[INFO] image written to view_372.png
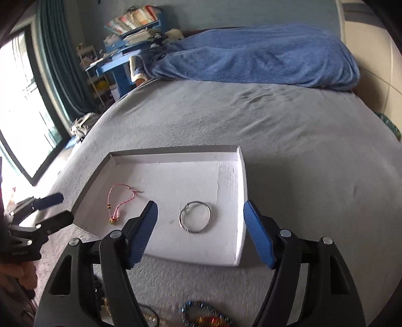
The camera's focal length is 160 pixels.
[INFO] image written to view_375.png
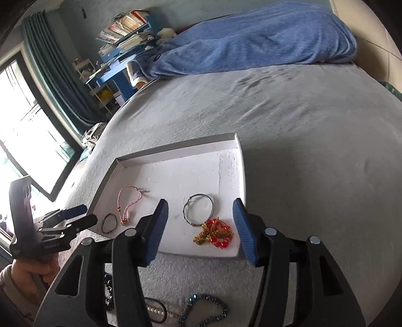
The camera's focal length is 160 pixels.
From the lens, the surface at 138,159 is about 333 millimeters away.
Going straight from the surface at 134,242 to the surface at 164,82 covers 922 millimeters.
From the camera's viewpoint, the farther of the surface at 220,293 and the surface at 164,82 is the surface at 164,82.
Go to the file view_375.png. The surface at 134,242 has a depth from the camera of 68 millimeters.
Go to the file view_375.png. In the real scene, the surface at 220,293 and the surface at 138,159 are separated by 305 millimeters, point to point.
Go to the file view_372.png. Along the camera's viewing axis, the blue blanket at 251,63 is 631 millimeters out.
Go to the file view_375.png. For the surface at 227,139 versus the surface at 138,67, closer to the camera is the surface at 227,139.
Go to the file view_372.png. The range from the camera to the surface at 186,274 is 158 millimeters.
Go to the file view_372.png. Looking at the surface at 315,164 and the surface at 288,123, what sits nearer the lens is the surface at 315,164.
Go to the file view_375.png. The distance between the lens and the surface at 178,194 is 251 millimeters.
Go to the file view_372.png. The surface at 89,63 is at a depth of 1298 millimeters.
